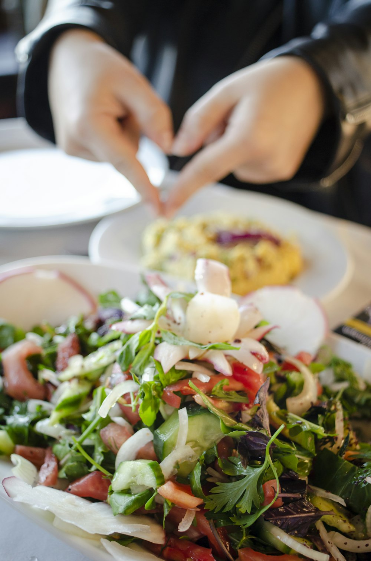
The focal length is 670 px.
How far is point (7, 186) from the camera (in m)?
0.598
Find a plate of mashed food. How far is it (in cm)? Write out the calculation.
Pixel: (230, 241)
Edge pixels: (96, 230), (347, 255)
Size in pixels = sqrt((347 - 96)^2 + (255 - 230)^2) = 252 px
True size: about 20.2 cm
Distance = focal length * true size / size in pixels = 670 * 20.2 / 252 = 53.7 cm
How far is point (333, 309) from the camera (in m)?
0.484
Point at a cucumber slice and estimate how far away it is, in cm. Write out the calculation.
Pixel: (195, 436)
Edge pixels: (156, 452), (218, 418)
Size in pixels = sqrt((218 - 156)^2 + (452 - 418)^2) = 71 px
True size: about 3.3 cm
Distance = focal length * true size / size in pixels = 670 * 3.3 / 71 = 31.1 cm
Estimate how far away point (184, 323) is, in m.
0.334
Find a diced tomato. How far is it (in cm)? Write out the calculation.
Pixel: (199, 385)
Edge pixels: (162, 394), (259, 386)
Size in pixels = sqrt((259 - 162)^2 + (394 - 386)^2) = 97 px
True size: about 4.6 cm
Distance = focal length * true size / size in pixels = 670 * 4.6 / 97 = 31.8 cm
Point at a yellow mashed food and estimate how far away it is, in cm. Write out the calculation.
Pixel: (221, 246)
Edge pixels: (143, 237), (302, 261)
Size in pixels = sqrt((302 - 143)^2 + (261 - 237)^2) = 161 px
True size: about 12.7 cm
Distance = focal length * true size / size in pixels = 670 * 12.7 / 161 = 52.9 cm
